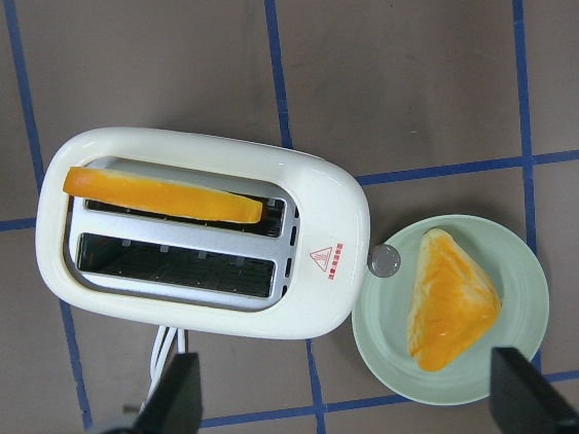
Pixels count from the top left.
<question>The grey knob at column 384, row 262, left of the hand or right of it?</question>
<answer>right</answer>
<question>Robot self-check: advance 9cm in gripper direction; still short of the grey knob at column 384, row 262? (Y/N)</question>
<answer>Y</answer>
